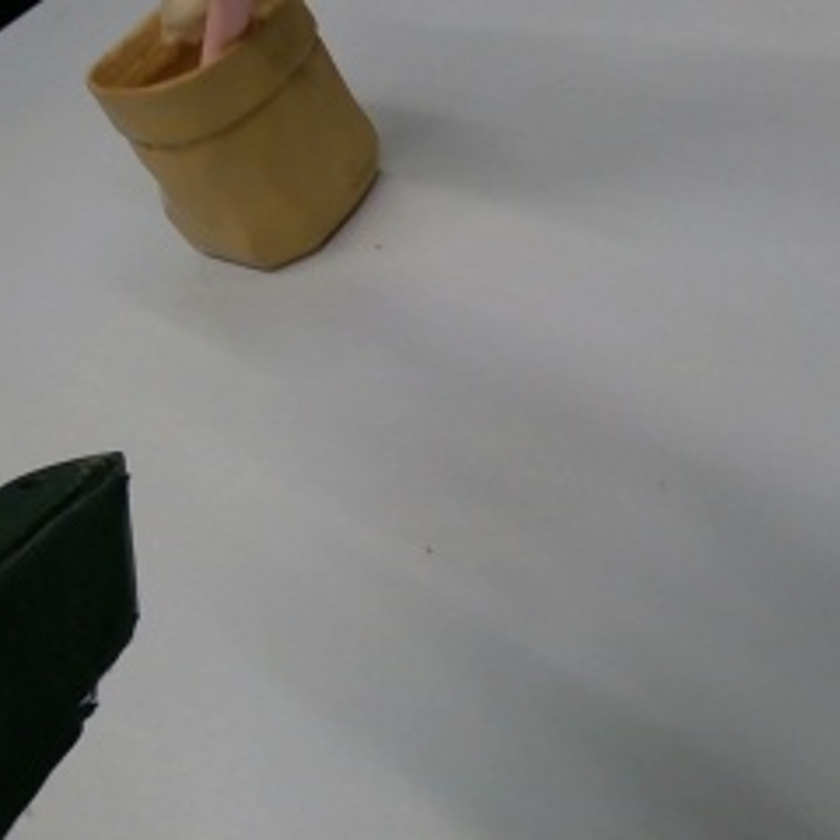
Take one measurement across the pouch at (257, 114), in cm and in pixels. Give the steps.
Actual size ~ 7.4 cm
Edges: (154, 180), (334, 67)
Size in pixels = sqrt((334 - 154)**2 + (180 - 67)**2) = 213 px
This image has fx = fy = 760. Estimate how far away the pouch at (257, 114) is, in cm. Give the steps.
Distance from the camera = focal length * actual size / size in pixels = 760 * 7.4 / 213 = 26.4 cm
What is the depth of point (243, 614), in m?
0.201
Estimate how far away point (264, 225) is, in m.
0.266
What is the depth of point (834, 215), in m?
0.224
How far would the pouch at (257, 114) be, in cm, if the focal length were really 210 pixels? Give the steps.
Distance from the camera = focal length * actual size / size in pixels = 210 * 7.4 / 213 = 7.3 cm
